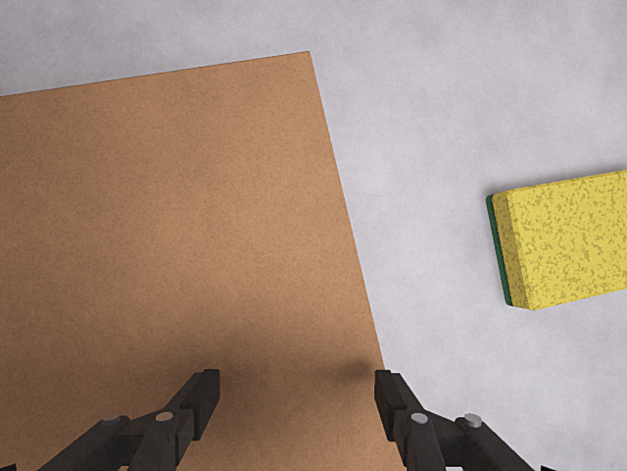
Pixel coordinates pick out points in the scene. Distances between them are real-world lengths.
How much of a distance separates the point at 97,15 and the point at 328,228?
0.617 ft

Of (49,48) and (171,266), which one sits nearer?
(171,266)

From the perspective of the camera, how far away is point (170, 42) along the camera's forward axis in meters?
0.225

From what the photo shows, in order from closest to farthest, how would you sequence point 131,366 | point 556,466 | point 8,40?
point 131,366 < point 8,40 < point 556,466

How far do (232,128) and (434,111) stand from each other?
0.150 m

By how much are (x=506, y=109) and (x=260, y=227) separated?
0.657ft

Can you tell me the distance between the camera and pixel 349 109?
0.240 metres

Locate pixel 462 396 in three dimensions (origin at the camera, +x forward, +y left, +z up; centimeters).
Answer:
(24.2, -9.4, -10.1)

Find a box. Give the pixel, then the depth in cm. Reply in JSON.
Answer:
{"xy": [185, 269], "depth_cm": 15.0}

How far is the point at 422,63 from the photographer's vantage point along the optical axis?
0.250 metres

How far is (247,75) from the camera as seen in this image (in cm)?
15.8

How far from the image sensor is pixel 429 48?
252 mm

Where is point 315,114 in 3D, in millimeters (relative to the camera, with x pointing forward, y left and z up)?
(162, -1, 51)

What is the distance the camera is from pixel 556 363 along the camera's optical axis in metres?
0.253

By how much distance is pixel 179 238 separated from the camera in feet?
0.493

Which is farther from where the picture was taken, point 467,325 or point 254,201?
point 467,325

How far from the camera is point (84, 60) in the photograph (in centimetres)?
21.7

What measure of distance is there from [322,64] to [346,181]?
0.074 metres

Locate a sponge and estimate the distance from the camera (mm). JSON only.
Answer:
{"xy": [560, 239], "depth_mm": 232}
